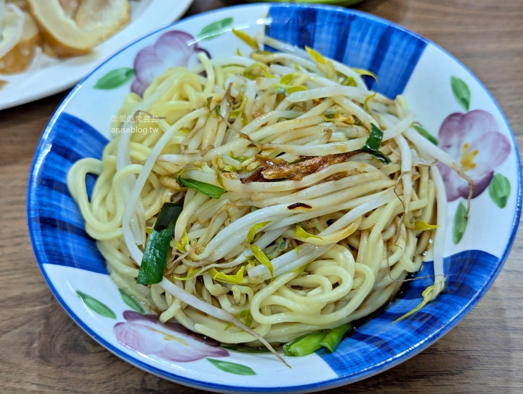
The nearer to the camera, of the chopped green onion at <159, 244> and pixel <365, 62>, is the chopped green onion at <159, 244>.
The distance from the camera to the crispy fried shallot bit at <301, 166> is 21 cm.
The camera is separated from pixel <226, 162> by 21 cm.
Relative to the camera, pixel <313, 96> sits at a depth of 23 cm.
